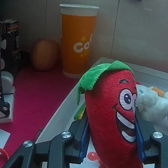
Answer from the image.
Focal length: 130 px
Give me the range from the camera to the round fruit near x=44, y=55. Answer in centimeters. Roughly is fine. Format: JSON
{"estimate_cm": 33}
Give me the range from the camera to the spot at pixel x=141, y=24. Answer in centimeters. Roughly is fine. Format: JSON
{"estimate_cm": 31}
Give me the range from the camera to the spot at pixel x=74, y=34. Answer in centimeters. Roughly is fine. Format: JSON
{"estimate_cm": 28}
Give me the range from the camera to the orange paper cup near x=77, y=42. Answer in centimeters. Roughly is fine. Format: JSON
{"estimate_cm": 29}
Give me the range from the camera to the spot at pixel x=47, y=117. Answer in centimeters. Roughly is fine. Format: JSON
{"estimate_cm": 24}
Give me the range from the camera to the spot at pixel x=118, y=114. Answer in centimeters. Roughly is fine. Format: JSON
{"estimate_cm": 9}
